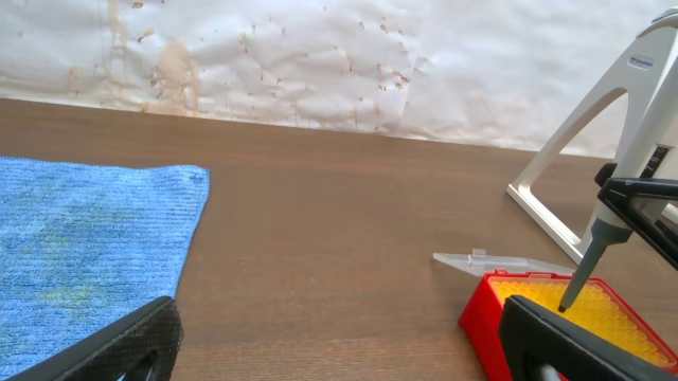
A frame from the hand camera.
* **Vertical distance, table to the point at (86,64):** 6.4 centimetres
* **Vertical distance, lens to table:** 24.9 centimetres
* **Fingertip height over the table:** 16.7 centimetres
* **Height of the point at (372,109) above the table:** 4.5 centimetres
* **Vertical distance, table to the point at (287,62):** 10.6 centimetres
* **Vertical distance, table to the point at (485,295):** 5.0 centimetres
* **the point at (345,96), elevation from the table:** 6.2 centimetres
